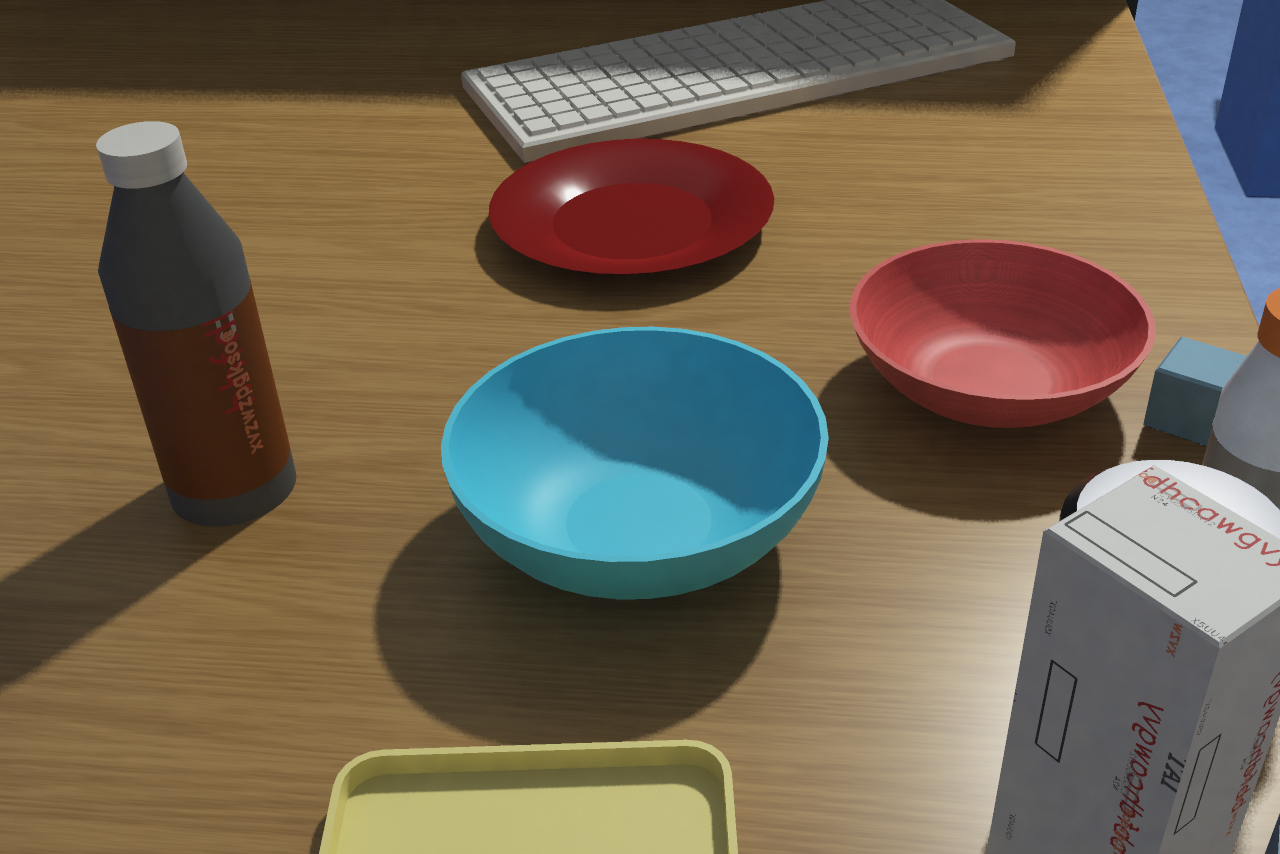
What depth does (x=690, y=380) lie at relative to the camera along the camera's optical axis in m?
0.62

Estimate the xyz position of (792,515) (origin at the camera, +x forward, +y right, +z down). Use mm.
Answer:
(521, 57, 33)

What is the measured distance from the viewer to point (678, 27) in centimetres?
103.8

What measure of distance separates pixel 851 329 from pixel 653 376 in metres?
0.13

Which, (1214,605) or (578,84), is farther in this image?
(578,84)

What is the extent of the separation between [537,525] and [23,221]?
1.440 feet

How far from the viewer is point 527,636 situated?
1.769 feet

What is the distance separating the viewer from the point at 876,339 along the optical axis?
0.66 metres

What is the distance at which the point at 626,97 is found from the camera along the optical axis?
2.949ft

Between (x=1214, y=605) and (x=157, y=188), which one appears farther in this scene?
(x=157, y=188)

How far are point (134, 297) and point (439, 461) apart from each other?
0.15 m

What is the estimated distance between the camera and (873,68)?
928 mm

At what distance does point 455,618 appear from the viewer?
0.55 meters

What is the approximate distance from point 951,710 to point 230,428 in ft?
1.00

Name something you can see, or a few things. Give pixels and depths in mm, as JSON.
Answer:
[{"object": "bowl", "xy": [635, 459], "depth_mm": 617}, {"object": "plate", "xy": [631, 206], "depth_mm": 808}]

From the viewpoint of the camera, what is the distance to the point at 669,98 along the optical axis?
895 millimetres

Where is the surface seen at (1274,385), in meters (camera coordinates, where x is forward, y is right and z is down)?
(0.469, 0.213, -0.014)

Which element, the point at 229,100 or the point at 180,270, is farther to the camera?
the point at 229,100
